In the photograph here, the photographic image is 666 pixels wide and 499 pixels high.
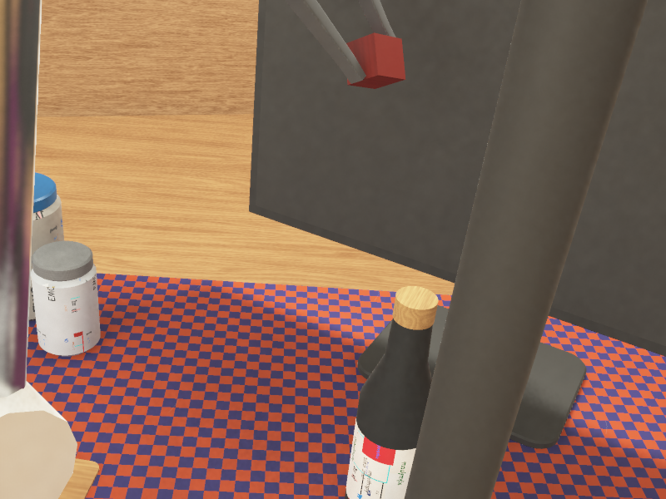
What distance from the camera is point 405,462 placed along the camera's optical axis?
590 millimetres

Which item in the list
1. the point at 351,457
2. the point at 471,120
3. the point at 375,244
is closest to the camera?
the point at 351,457

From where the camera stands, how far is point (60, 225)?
842 millimetres

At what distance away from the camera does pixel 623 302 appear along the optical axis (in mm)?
743

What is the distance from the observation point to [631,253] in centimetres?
71.9

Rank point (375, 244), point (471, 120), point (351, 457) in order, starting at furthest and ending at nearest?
point (375, 244) → point (471, 120) → point (351, 457)

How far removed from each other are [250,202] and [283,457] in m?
0.314

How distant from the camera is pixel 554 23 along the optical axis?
12.88 inches

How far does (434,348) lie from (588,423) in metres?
0.177

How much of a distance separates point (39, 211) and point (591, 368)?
2.044 feet

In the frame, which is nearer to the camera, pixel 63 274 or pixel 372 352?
pixel 63 274

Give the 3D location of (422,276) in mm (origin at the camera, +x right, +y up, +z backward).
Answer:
(249, -75, -2187)

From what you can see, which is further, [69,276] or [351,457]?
[69,276]

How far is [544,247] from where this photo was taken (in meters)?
0.377

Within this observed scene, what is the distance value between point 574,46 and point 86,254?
58.5 cm

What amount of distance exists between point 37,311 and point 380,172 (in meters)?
0.376

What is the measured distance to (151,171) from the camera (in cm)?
260.2

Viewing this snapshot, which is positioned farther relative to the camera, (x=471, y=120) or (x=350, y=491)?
(x=471, y=120)

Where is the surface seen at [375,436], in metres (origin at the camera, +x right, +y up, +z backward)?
(0.032, -0.139, -0.583)

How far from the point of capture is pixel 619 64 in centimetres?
33.7

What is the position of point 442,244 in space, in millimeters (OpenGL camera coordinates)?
(113, 5, -811)

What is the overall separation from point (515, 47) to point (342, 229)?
524 mm

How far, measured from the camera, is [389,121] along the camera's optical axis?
0.783 m
